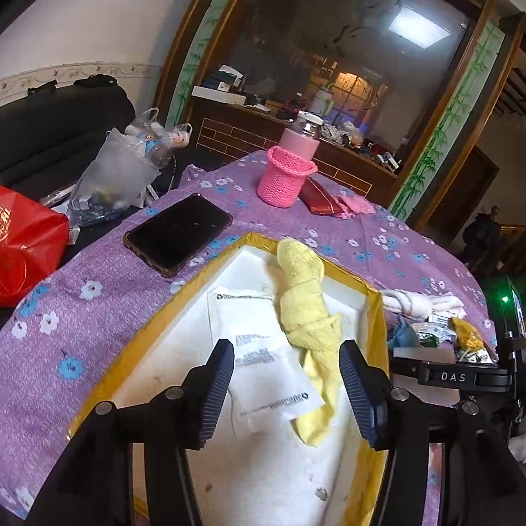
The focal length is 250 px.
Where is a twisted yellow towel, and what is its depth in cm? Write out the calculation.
Position in the image: (302, 299)
Opposite edges: (290, 343), (342, 337)
Span in pixels = sqrt((342 - 290)**2 + (343 - 337)**2) = 52 px
Physical span ~ 4.9 cm
Distance from the camera = focal length * physical span / span in pixels = 250 * 4.9 / 52 = 23.6 cm
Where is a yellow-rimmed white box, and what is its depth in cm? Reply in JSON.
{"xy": [227, 255], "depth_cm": 25.6}
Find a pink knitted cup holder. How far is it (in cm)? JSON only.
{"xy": [285, 177], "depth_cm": 41.6}
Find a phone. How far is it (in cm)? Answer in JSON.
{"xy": [176, 230], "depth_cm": 27.8}
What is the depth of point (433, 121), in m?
0.92
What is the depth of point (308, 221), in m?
0.46
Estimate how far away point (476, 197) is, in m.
3.57
